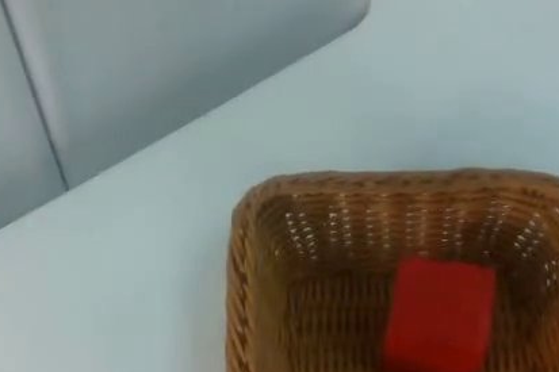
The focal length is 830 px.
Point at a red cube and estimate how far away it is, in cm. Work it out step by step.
Location: (435, 344)
Endpoints: (389, 313), (489, 331)
Size in the image = sqrt((489 - 389)**2 + (331 - 313)**2) = 102 px
Actual size ~ 4.8 cm
Distance from the camera = focal length * actual size / size in the image = 830 * 4.8 / 102 = 39.1 cm
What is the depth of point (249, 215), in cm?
44.8
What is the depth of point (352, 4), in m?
0.649
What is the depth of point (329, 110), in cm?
57.6
